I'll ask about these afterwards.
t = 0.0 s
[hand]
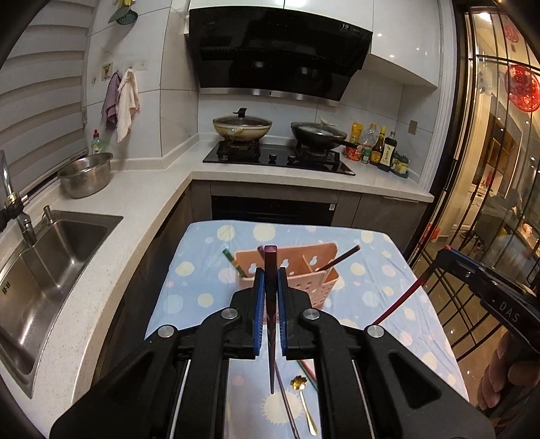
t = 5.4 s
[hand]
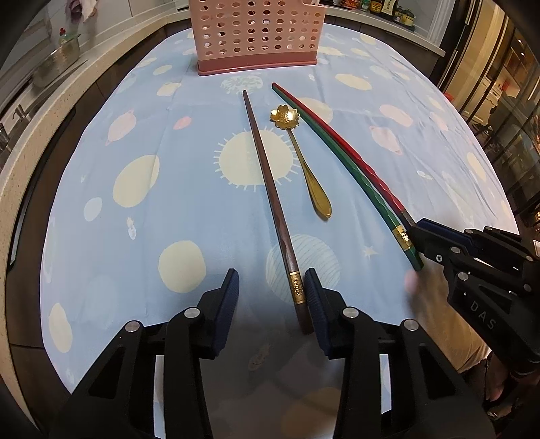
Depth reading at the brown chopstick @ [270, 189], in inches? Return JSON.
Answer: {"estimate_in": 5.9}
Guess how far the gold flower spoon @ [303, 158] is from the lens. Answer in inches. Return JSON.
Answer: {"estimate_in": 6.5}
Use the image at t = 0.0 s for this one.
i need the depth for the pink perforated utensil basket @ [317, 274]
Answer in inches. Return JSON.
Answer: {"estimate_in": 12.2}
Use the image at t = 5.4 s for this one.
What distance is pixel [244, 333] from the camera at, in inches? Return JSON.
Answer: {"estimate_in": 4.3}
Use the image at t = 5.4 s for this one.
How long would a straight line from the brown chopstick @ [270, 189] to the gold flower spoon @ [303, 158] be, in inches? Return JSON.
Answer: {"estimate_in": 1.7}
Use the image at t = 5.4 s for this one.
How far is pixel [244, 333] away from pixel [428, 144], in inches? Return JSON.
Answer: {"estimate_in": 10.9}
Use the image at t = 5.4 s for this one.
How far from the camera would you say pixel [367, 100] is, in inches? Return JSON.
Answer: {"estimate_in": 8.4}
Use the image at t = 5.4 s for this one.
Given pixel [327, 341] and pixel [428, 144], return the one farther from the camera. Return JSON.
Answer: {"estimate": "pixel [428, 144]"}
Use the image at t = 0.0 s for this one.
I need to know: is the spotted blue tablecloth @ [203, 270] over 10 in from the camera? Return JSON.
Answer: {"estimate": true}
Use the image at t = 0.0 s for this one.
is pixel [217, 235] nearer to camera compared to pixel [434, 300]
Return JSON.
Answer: {"estimate": true}
